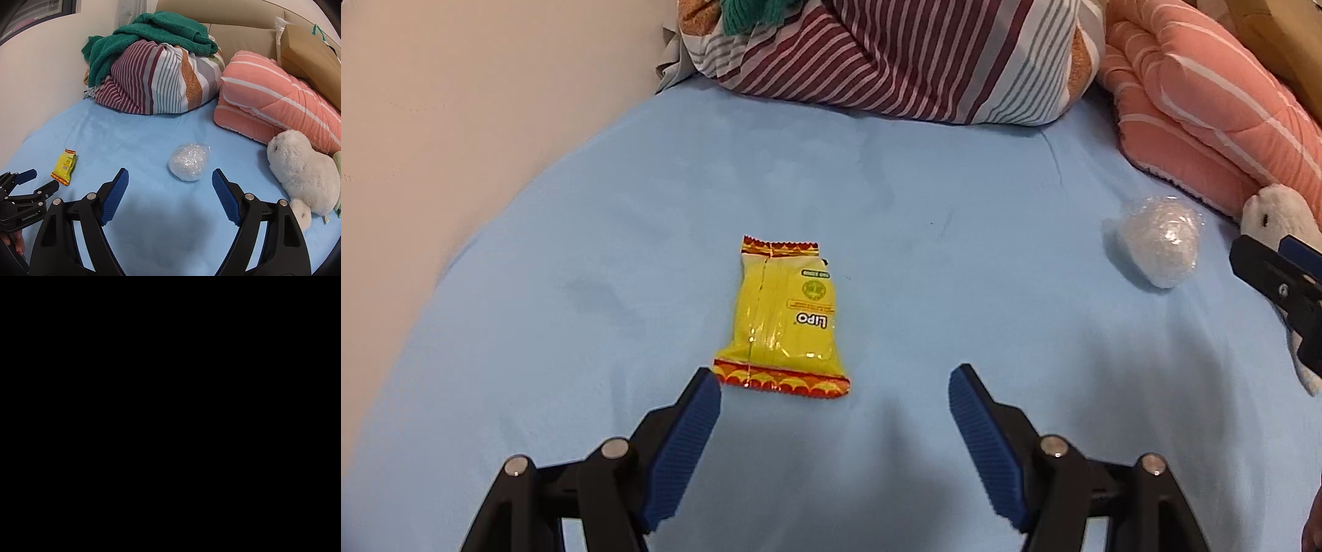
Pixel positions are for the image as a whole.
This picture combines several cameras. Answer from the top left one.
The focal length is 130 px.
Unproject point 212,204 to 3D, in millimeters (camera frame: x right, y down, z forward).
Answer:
(67, 106, 180)

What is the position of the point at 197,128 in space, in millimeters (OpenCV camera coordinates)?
(72, -22, 332)

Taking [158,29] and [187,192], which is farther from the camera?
[158,29]

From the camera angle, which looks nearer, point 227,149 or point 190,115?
point 227,149

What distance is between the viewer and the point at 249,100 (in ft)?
0.74

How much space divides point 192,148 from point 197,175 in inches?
1.70

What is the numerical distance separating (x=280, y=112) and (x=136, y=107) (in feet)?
1.22

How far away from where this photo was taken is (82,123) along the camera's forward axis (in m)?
0.36

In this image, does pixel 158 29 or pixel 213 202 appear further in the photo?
pixel 158 29

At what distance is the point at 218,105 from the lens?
0.33 metres

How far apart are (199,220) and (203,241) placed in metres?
0.04

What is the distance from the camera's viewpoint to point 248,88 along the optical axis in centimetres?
20.9

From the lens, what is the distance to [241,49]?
1.575 feet

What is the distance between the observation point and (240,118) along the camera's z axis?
11.12 inches

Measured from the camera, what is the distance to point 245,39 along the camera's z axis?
0.44 m

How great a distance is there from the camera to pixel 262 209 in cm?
6.1

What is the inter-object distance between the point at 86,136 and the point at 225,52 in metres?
0.70
